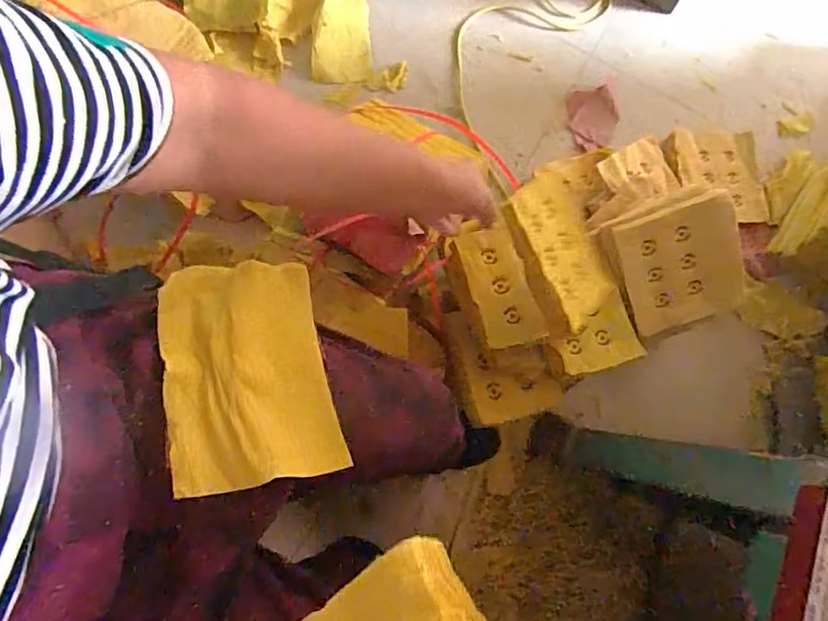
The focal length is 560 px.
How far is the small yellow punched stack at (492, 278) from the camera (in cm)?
85.3
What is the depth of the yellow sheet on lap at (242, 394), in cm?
47.7
